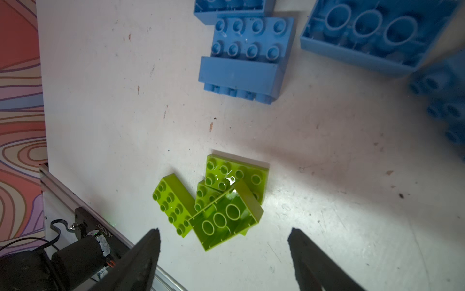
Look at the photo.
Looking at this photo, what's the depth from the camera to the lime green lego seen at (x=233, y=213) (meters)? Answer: 0.135
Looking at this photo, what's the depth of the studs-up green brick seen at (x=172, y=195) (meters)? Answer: 0.187
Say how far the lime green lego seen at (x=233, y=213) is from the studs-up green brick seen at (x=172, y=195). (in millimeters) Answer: 85
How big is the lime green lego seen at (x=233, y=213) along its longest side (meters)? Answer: 0.066
